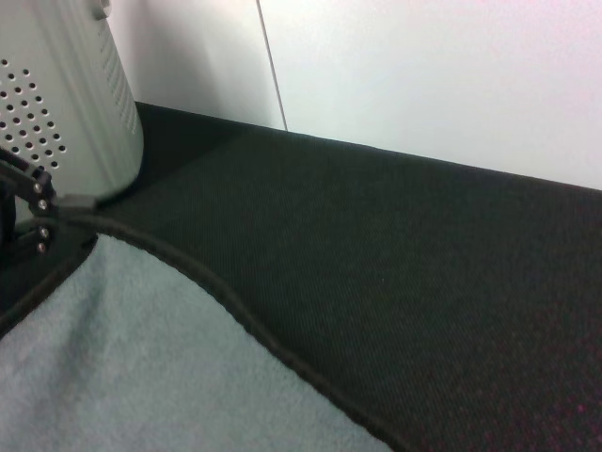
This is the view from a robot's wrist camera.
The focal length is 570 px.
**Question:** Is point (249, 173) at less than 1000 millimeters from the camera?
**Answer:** yes

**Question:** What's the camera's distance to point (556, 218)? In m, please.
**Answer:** 0.374 meters

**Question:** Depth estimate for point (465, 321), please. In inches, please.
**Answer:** 12.2 inches

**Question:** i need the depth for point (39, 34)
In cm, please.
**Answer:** 40.8 centimeters

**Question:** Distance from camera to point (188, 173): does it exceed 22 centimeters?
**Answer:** yes

